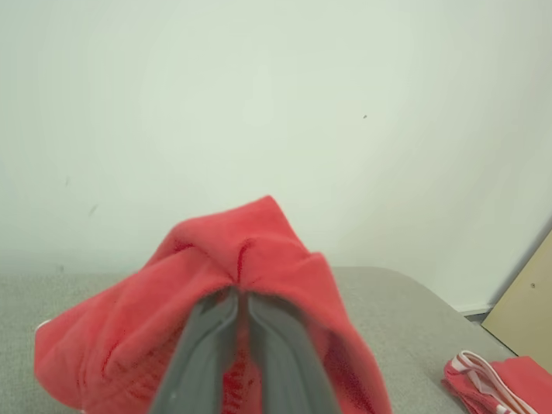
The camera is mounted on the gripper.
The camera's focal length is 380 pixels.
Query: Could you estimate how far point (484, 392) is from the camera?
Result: 34.7 centimetres
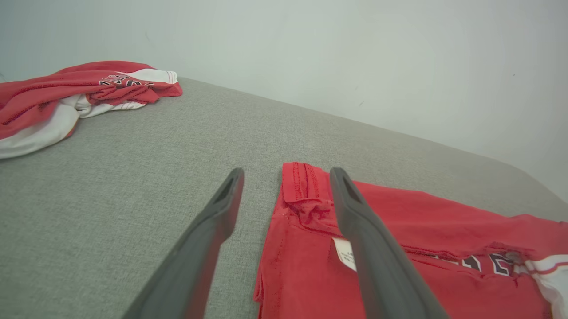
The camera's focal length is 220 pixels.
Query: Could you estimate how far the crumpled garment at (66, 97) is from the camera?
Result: 22.6 centimetres
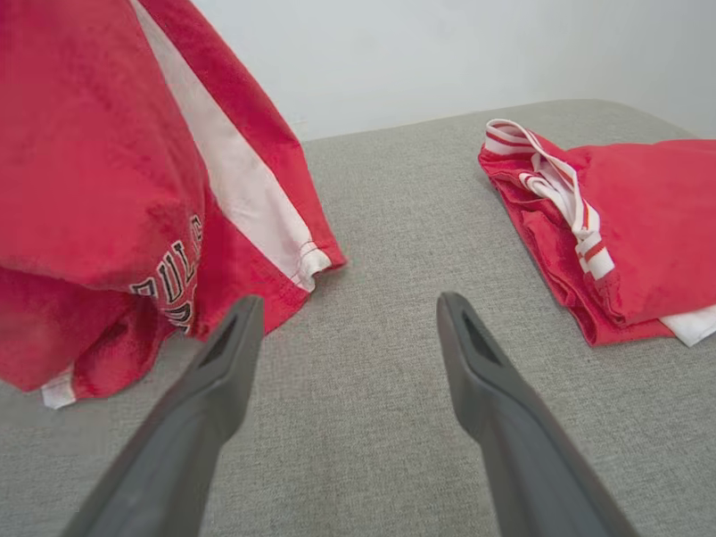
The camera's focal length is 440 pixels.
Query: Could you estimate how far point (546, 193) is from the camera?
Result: 25.3 centimetres
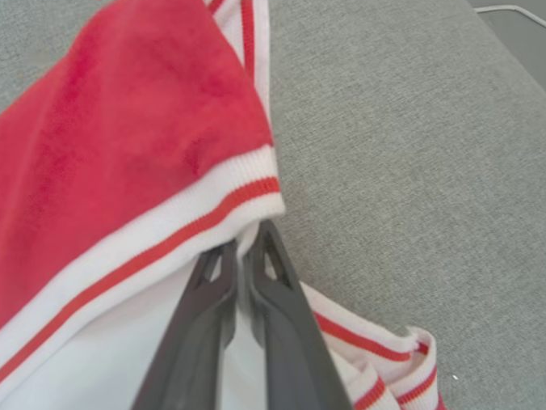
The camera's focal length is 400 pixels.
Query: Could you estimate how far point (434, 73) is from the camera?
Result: 20.7 centimetres
